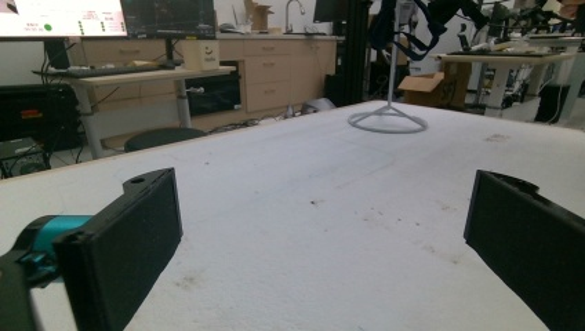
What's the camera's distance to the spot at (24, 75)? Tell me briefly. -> The camera sees the spot at (24, 75) at a depth of 214.2 centimetres.
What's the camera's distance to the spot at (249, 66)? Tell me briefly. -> The camera sees the spot at (249, 66) at a depth of 281.8 centimetres.
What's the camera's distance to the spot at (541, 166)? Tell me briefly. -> The camera sees the spot at (541, 166) at a depth of 35.4 centimetres.
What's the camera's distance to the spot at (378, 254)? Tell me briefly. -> The camera sees the spot at (378, 254) at a depth of 20.6 centimetres.
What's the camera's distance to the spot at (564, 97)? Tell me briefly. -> The camera sees the spot at (564, 97) at a depth of 263.6 centimetres.
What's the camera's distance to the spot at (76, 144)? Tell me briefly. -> The camera sees the spot at (76, 144) at a depth of 221.8 centimetres.
